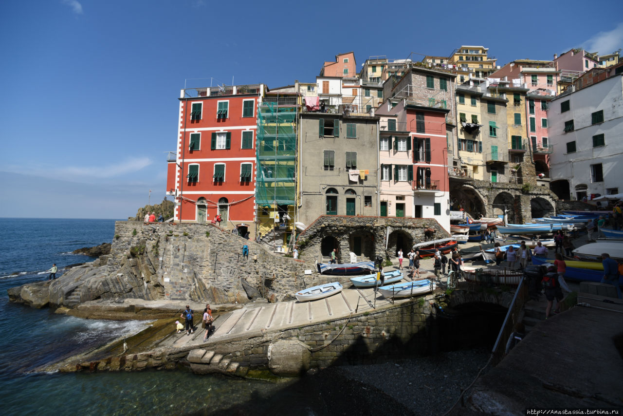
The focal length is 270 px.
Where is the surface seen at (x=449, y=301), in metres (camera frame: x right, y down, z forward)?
(7.89, 5.36, 15.39)

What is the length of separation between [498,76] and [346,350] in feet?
203

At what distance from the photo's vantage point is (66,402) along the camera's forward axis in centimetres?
1306

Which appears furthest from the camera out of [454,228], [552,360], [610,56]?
[610,56]

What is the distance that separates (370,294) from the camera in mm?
18328

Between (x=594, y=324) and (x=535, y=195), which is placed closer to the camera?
(x=594, y=324)

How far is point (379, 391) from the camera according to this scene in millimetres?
12945

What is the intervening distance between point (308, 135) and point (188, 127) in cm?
1344

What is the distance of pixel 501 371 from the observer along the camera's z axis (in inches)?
197

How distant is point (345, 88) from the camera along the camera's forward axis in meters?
44.5

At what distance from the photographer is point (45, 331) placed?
20078mm

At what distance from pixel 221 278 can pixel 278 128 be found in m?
16.2

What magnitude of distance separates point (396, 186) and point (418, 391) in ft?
67.1

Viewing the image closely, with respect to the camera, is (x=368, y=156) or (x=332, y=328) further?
(x=368, y=156)

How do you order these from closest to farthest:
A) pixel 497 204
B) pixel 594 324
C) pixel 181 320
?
pixel 594 324 → pixel 181 320 → pixel 497 204

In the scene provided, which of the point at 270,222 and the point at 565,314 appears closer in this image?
the point at 565,314

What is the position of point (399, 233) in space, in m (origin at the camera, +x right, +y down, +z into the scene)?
(9.20, 2.66, 28.03)

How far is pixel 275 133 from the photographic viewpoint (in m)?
28.5

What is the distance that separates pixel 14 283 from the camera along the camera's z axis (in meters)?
33.2

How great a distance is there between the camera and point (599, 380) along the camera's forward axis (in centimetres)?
510

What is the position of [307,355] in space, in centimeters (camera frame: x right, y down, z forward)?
(-20, 813, 1480)

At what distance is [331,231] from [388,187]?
29.0ft

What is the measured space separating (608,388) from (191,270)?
24965mm
